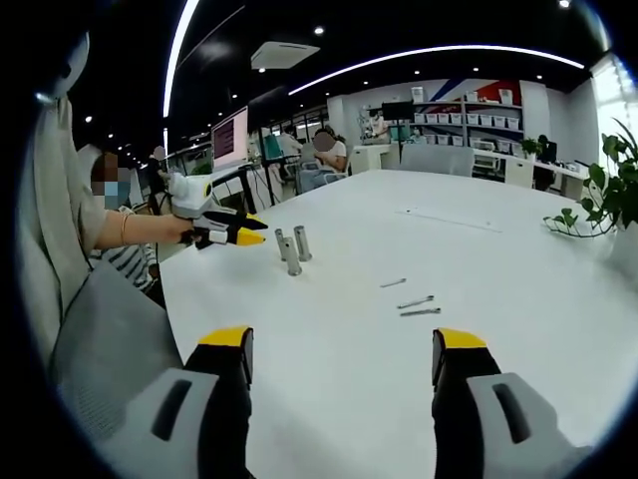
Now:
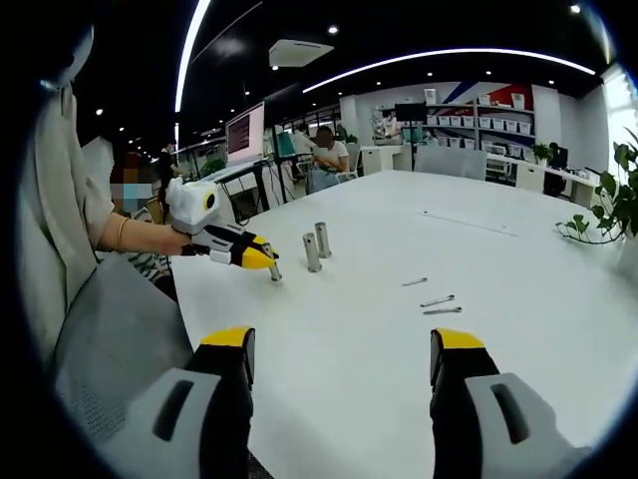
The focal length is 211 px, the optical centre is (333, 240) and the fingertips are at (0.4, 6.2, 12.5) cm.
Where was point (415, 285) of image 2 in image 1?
[393, 286]
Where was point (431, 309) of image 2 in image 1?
[408, 311]
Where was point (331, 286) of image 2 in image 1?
[313, 288]
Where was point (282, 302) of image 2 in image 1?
[268, 304]
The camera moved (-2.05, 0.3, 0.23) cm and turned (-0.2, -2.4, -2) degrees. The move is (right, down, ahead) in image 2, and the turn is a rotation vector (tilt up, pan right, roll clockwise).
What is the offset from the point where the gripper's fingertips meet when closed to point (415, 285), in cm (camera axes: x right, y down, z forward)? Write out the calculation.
In image 1: (393, 286)
Lens distortion: too large to triangulate
Depth by eye ~ 28.7 cm
Right of the camera ~ 11.9 cm
Down from the camera ~ 6.6 cm
From the fingertips = (right, down, depth) - fingertips = (11.9, 6.6, 28.7) - (0.4, 6.2, 12.5) = (11.5, 0.4, 16.2) cm
Between the fingers? no
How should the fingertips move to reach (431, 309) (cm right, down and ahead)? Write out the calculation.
In image 1: (408, 311)
Lens distortion: too large to triangulate
Depth by eye ~ 24.0 cm
Right of the camera ~ 12.6 cm
Down from the camera ~ 8.9 cm
From the fingertips = (right, down, depth) - fingertips = (12.6, 8.9, 24.0) - (0.4, 6.2, 12.5) = (12.2, 2.7, 11.5) cm
Between the fingers? no
